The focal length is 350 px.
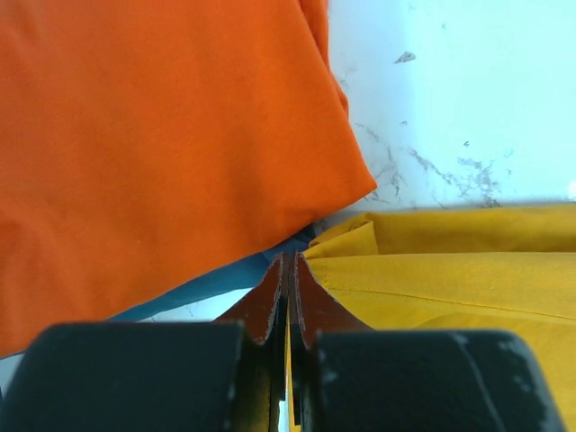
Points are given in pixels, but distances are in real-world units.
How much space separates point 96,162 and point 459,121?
7.63 inches

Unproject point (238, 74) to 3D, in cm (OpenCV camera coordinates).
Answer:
(-2.3, -6.1, 14.9)

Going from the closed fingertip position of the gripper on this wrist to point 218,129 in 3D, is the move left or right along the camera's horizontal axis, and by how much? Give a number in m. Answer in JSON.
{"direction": "left", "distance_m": 0.031}

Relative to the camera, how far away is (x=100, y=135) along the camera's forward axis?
0.486ft

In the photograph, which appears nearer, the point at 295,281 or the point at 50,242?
the point at 295,281

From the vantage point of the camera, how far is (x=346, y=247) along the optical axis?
0.201 meters

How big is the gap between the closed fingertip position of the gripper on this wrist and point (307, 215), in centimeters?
4.1

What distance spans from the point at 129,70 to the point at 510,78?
0.204 m

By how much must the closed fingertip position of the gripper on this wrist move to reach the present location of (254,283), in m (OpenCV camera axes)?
(-0.021, 0.019, 0.052)

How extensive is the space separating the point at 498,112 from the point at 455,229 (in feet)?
0.237

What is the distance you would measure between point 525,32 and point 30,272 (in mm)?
291

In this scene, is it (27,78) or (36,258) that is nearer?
(27,78)

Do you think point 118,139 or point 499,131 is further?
point 499,131

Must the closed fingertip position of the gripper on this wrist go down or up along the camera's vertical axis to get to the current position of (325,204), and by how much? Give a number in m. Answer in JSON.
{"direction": "up", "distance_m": 0.025}

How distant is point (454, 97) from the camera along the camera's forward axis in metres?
0.205

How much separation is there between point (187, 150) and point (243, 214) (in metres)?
0.038

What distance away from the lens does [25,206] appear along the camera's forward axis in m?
0.158

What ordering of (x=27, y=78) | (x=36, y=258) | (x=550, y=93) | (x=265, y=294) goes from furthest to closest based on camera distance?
(x=550, y=93) → (x=36, y=258) → (x=27, y=78) → (x=265, y=294)

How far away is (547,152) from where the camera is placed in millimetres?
207

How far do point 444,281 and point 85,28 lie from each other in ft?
0.685

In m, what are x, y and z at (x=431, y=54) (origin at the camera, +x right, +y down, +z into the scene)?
(0.080, -0.094, 0.203)

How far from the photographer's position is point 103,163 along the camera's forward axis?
151 mm

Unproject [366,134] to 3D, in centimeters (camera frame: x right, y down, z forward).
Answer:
(4.4, -4.9, 20.9)

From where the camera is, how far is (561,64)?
201 mm

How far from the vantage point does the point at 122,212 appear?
0.156 metres

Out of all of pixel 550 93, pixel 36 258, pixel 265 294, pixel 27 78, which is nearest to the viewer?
pixel 265 294

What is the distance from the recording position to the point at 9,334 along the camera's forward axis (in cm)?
16.9
